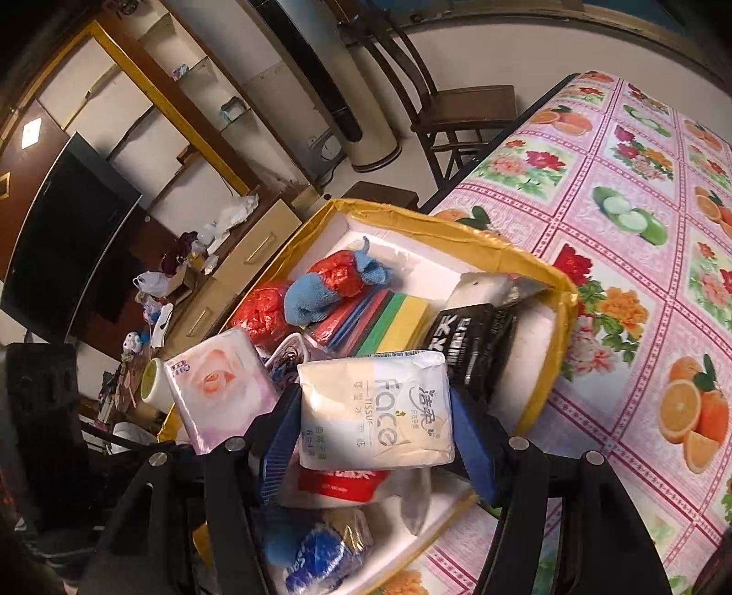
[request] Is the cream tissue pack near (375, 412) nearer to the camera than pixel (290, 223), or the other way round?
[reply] That's the cream tissue pack near (375, 412).
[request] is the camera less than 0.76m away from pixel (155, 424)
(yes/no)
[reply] No
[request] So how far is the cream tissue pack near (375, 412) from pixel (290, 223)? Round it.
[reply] It's about 160cm.
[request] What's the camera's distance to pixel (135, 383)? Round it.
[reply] 130cm from the camera.
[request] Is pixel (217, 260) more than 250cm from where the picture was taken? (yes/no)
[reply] No
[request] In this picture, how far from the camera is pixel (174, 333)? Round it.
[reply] Its depth is about 135cm.
